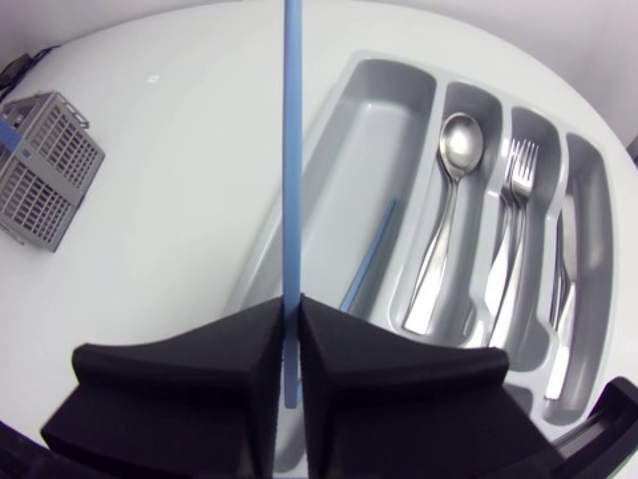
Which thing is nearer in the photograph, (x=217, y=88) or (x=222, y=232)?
(x=222, y=232)

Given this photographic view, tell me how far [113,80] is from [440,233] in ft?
1.758

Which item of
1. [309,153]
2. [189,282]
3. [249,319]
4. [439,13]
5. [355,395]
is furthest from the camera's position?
[439,13]

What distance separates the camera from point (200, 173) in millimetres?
274

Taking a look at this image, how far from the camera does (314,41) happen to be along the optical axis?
1.149 feet

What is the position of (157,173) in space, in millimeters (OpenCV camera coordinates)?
(-169, -68, 279)

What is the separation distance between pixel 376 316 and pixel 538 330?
4.99 inches

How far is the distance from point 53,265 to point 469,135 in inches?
18.06

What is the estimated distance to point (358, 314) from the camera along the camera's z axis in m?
0.212

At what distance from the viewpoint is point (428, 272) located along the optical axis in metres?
0.218

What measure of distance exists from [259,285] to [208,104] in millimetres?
243

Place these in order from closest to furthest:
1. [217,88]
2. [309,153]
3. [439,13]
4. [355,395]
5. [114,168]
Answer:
[355,395] → [309,153] → [114,168] → [217,88] → [439,13]

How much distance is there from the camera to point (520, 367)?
0.510ft

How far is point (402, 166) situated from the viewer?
0.853ft

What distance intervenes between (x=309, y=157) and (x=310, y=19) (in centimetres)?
33.2

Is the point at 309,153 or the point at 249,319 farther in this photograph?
the point at 309,153

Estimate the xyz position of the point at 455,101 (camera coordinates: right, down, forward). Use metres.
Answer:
(0.129, -0.125, 0.240)

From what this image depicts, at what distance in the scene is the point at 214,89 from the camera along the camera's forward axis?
1.065 feet

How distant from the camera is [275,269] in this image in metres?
0.206

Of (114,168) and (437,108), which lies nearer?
(437,108)

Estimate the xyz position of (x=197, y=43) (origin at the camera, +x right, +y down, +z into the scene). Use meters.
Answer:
(-0.190, -0.315, 0.382)

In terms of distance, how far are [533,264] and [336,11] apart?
454 millimetres

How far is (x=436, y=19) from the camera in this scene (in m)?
0.373
